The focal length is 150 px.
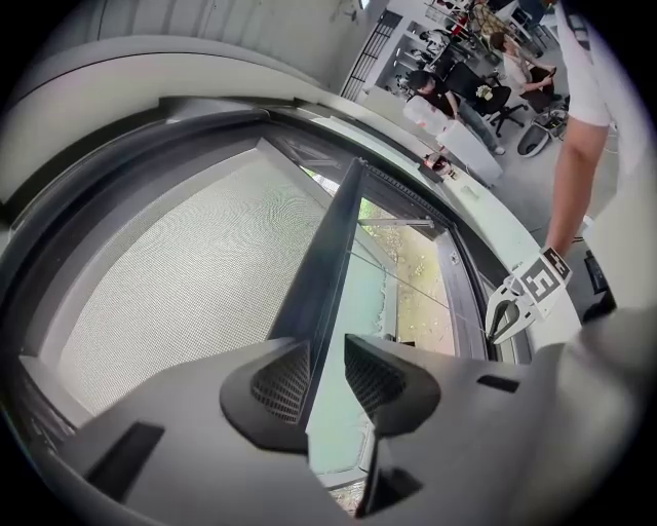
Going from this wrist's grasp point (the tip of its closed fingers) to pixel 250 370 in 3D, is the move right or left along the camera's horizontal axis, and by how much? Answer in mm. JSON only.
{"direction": "left", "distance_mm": 43}

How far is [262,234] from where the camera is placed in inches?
14.31

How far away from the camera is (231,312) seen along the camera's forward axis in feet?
0.838

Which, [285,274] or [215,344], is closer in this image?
[215,344]

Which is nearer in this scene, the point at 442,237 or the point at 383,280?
the point at 442,237

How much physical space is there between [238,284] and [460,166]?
8.525 feet

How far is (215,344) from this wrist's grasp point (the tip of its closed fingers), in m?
0.246

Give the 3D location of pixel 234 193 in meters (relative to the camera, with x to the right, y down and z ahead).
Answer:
(-0.242, -0.176, 0.350)

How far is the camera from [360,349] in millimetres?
90

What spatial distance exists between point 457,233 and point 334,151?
506mm

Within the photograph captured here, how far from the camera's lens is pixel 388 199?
51.2cm

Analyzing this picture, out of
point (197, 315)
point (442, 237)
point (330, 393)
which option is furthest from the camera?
point (442, 237)

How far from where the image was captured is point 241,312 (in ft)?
0.879

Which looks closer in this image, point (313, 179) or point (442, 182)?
point (313, 179)

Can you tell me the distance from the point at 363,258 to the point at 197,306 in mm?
559

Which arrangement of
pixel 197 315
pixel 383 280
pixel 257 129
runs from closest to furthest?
pixel 197 315 < pixel 257 129 < pixel 383 280

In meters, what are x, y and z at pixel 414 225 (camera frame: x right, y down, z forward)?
(0.337, -0.139, 0.549)

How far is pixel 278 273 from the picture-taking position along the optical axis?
1.161 ft

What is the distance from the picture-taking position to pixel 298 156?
0.476 meters

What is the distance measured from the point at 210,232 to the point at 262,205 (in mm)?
161

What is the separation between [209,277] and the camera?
0.252 metres

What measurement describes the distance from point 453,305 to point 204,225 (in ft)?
2.207

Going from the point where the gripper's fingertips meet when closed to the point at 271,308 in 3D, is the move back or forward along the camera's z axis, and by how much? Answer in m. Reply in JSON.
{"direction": "forward", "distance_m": 0.200}

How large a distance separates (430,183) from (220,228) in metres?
2.380

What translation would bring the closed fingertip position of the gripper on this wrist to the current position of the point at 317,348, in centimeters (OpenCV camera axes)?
(-1.6, 1.8, 0.5)

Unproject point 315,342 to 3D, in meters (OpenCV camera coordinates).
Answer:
(-0.010, 0.066, 0.117)

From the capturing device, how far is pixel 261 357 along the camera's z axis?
7.0cm
